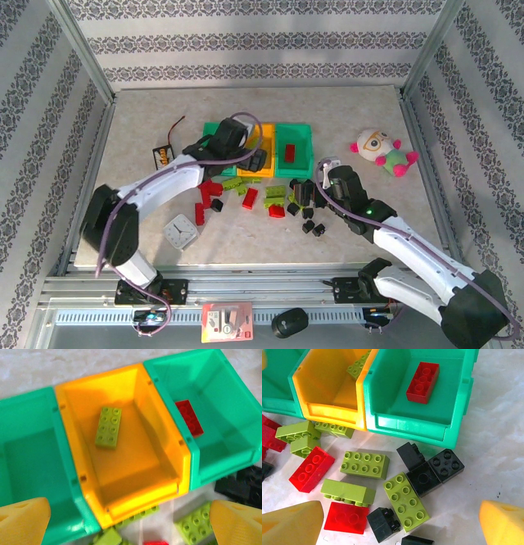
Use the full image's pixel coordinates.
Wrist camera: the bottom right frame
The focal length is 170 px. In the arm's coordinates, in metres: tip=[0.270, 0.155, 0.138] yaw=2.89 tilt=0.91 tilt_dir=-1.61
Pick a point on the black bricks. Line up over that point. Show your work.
Black bricks: at (422, 479)
Going straight down, the gripper lands at: (426, 516)
Offset right in the image ≈ -0.002 m
Offset up in the image ≈ 0.040 m
Image right, in the arm's axes = (cos(yaw), sin(yaw)) = (cos(2.89), sin(2.89)) = (-0.969, 0.249)
Image up, in the arm's axes = (-sin(yaw), cos(yaw)) = (-0.249, -0.969)
Move = offset right · image right + offset up · image up = -0.002 · (-0.969, 0.249) + 0.040 · (-0.249, -0.969) = (-0.008, -0.039) m
New position = tip + move = (0.270, 0.155) + (-0.008, -0.039) = (0.262, 0.116) m
Length of the move = √((-0.008)² + (-0.039)²) = 0.040 m
Already lined up (within 0.02 m)? 0.040 ≥ 0.02, so no
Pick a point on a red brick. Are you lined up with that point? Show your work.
Red brick: at (422, 376)
Going straight down, the gripper lands at: (426, 516)
Offset right in the image ≈ 0.010 m, ignoring height (the point only appears left of the landing spot because of the viewpoint)
Offset up in the image ≈ 0.195 m
Image right, in the arm's axes = (cos(yaw), sin(yaw)) = (cos(2.89), sin(2.89)) = (-0.969, 0.249)
Image up, in the arm's axes = (-sin(yaw), cos(yaw)) = (-0.249, -0.969)
Move = offset right · image right + offset up · image up = 0.010 · (-0.969, 0.249) + 0.195 · (-0.249, -0.969) = (-0.058, -0.186) m
New position = tip + move = (0.270, 0.155) + (-0.058, -0.186) = (0.212, -0.031) m
Length of the move = √((-0.058)² + (-0.186)²) = 0.195 m
Lined up (within 0.02 m)? 0.195 ≥ 0.02, so no
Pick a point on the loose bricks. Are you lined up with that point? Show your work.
Loose bricks: at (365, 464)
Going straight down, the gripper lands at: (426, 516)
Offset right in the image ≈ -0.079 m
Offset up in the image ≈ 0.065 m
Image right, in the arm's axes = (cos(yaw), sin(yaw)) = (cos(2.89), sin(2.89)) = (-0.969, 0.249)
Image up, in the arm's axes = (-sin(yaw), cos(yaw)) = (-0.249, -0.969)
Move = offset right · image right + offset up · image up = -0.079 · (-0.969, 0.249) + 0.065 · (-0.249, -0.969) = (0.060, -0.083) m
New position = tip + move = (0.270, 0.155) + (0.060, -0.083) = (0.330, 0.072) m
Length of the move = √(0.060² + (-0.083)²) = 0.102 m
Lined up (within 0.02 m)? 0.102 ≥ 0.02, so no
